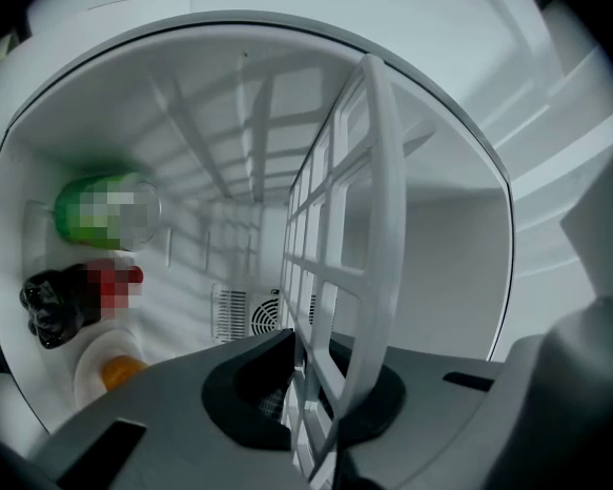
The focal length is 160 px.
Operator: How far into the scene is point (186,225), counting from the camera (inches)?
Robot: approximately 7.8 in
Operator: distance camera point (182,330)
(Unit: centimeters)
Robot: approximately 19.2 cm
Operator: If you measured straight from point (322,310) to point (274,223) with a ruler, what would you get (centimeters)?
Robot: approximately 18.4 cm
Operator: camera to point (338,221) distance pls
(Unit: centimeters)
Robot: approximately 7.4 cm
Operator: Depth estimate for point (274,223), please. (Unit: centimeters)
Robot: approximately 23.5 cm
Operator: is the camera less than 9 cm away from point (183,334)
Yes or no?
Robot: no
